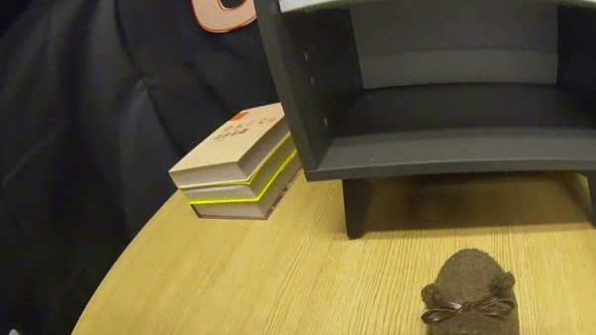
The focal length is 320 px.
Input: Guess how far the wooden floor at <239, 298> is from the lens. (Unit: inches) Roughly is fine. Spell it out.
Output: fourteen inches
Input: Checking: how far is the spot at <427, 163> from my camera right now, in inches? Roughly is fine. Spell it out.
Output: eleven inches
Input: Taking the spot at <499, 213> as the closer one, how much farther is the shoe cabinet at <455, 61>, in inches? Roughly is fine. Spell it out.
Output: five inches
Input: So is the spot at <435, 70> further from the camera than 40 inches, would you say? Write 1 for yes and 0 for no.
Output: 0
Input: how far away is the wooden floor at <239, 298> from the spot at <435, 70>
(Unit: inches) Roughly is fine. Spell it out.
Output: nineteen inches
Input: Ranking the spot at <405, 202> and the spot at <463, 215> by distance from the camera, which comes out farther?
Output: the spot at <405, 202>
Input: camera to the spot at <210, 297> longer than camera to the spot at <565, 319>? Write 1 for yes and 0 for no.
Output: 1
